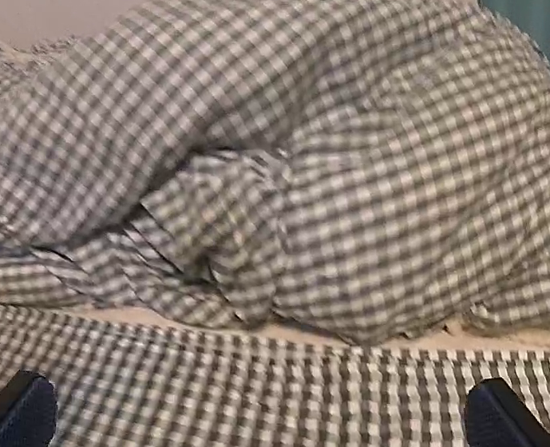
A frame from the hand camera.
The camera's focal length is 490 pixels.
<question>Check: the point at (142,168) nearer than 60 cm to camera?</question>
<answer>Yes.</answer>
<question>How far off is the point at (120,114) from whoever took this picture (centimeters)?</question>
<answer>44.3 cm.</answer>
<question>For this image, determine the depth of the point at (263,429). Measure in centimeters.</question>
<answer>39.9 cm.</answer>
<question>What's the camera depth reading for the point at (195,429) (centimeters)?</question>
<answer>40.1 cm.</answer>
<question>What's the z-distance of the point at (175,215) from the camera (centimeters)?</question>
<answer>47.8 cm.</answer>
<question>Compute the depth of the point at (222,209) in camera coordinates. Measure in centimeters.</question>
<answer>44.5 cm.</answer>
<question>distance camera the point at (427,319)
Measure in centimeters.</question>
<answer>45.9 cm.</answer>
